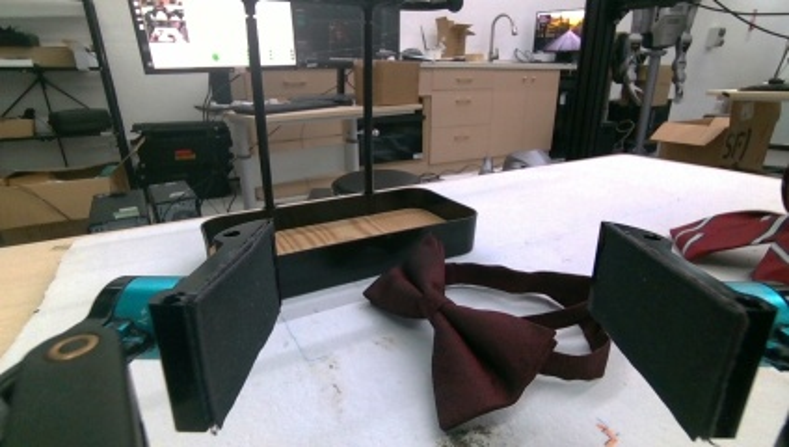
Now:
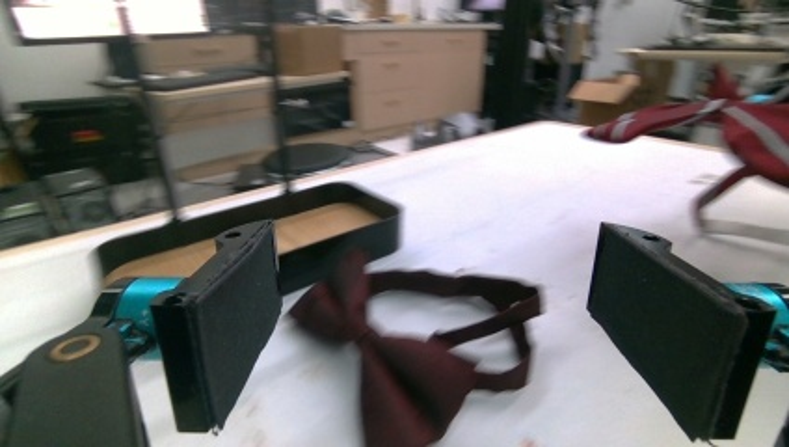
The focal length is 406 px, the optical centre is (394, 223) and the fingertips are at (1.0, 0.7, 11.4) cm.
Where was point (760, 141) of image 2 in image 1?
out of view
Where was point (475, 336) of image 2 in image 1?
[548, 325]
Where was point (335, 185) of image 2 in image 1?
[413, 190]
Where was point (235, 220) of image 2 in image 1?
[319, 213]
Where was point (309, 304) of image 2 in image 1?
[388, 282]
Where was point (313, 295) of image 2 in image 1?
[390, 275]
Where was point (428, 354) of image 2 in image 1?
[505, 324]
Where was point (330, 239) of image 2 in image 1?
[406, 231]
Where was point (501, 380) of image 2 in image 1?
[575, 366]
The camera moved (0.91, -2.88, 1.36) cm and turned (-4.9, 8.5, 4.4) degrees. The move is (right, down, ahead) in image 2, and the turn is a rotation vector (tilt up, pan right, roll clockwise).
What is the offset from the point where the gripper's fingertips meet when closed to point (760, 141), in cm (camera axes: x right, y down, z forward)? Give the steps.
Same point in image 1: out of view, so can't triangulate
Depth by eye ≈ 18.3 cm
Right of the camera ≈ 16.7 cm
Down from the camera ≈ -3.7 cm
From the fingertips = (right, down, depth) − fingertips = (16.7, -3.7, 18.3) − (1.0, 0.7, 11.4) = (15.7, -4.4, 6.9) cm
Between the fingers? no
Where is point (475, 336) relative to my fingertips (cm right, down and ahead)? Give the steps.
Same point in image 1: (548, 325)
Lens distortion: small
Corrected for the turn = (548, 325) rotated by (4.9, -8.5, -4.4) degrees = (486, 276)
Shift in y = 276 − 336 = -60 px
Pixels from centre = 276 − 223 = 53 px
Depth = (focal length × move down − pixels from centre × move ahead) / shift = (406 × (-2.88) − 53 × 1.36) / (-60) = (-1169.28 − 72.08) / (-60) = -1241.36 / (-60) = 20.7 cm
Right of the camera = (x − centre x) × depth / focal length = (475 − 394) × 20.7 / 406 = 4.1 cm
Down from the camera = (y − centre y) × depth / focal length = (336 − 223) × 20.7 / 406 = 5.8 cm
From the fingertips = (right, down, depth) − fingertips = (4.1, 5.8, 20.7) − (1.0, 0.7, 11.4) = (3.1, 5.1, 9.3) cm
Between the fingers? no
